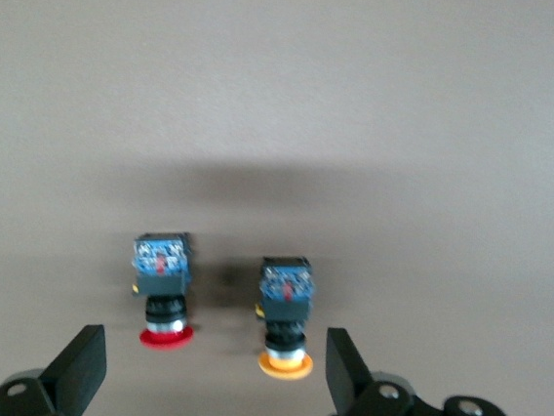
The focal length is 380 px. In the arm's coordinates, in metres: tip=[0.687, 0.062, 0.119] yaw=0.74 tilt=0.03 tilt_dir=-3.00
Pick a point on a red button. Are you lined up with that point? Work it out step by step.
Red button: pixel (163, 301)
Spot straight below the gripper: (232, 263)
Gap right in the picture ≈ -0.047 m
Gap up in the picture ≈ -0.020 m
Picture right, in the arm's axes = (cos(yaw), sin(yaw)) = (cos(0.74), sin(0.74)) = (0.738, 0.674)
Picture up, in the arm's axes = (-sin(yaw), cos(yaw)) = (-0.674, 0.738)
Move = gap right * picture right + gap up * picture up = -0.047 * (0.738, 0.674) + (-0.020) * (-0.674, 0.738) = (-0.021, -0.046) m
New position = tip + move = (0.687, 0.062) + (-0.021, -0.046) = (0.666, 0.016) m
Distance to move = sqrt((-0.021)^2 + (-0.046)^2) = 0.051 m
Lined up (within 0.02 m)? 0.051 >= 0.02, so no
